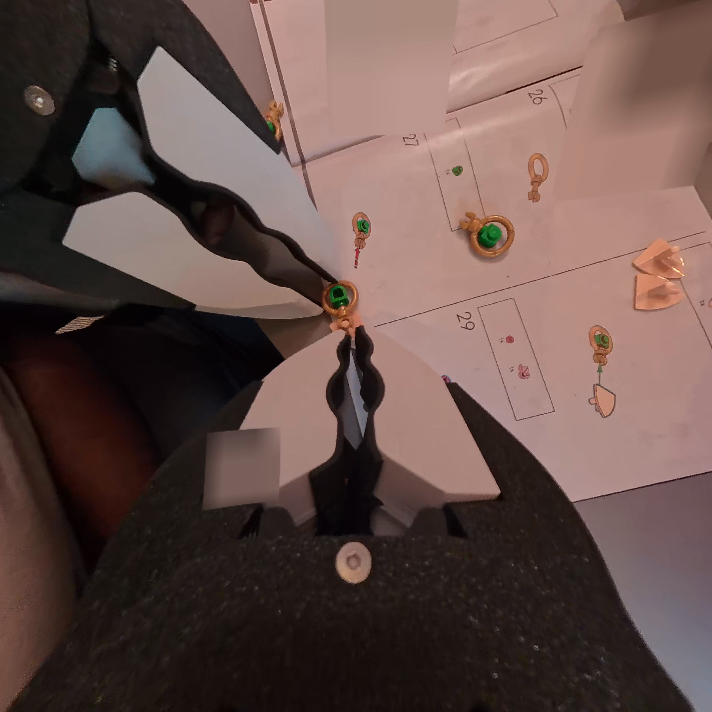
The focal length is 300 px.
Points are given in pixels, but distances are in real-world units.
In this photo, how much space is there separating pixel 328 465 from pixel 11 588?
14.0 cm

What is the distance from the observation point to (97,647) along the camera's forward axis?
0.043 metres

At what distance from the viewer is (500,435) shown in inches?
3.03

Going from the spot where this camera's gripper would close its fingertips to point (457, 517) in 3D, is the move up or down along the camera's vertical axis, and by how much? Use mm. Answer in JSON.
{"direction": "down", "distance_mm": 43}

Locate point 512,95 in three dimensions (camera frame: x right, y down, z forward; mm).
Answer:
(81, -134, 154)

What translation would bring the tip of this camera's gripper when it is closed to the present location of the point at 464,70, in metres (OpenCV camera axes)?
(0.059, -0.142, 0.016)

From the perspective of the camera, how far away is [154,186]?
11.2 centimetres

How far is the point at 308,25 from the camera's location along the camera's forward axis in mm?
175

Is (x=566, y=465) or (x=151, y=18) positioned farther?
(x=566, y=465)

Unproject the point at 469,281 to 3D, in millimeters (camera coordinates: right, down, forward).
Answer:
(55, -37, 146)

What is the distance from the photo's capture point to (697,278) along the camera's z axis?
0.133m

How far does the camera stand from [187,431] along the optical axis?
0.211 m

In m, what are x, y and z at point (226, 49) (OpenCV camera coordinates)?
(-0.079, -0.186, 0.181)

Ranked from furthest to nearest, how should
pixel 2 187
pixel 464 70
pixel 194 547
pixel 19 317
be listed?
1. pixel 19 317
2. pixel 464 70
3. pixel 2 187
4. pixel 194 547

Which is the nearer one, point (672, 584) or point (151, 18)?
point (151, 18)

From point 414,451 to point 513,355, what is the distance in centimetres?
9.3

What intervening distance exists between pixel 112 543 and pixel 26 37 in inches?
4.78

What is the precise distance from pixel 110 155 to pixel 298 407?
108mm

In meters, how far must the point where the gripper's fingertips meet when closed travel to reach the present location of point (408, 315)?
0.029

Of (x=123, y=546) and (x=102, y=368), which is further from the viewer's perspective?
(x=102, y=368)

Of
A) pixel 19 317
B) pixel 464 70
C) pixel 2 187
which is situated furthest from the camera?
pixel 19 317

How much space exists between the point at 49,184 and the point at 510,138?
0.629 ft

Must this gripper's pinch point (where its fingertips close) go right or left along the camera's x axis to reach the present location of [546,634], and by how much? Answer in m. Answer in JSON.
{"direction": "right", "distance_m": 0.028}

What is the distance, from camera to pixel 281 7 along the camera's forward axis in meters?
0.179

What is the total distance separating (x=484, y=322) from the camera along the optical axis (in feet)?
0.469

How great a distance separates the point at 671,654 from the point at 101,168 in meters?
0.279

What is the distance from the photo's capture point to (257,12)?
0.594ft
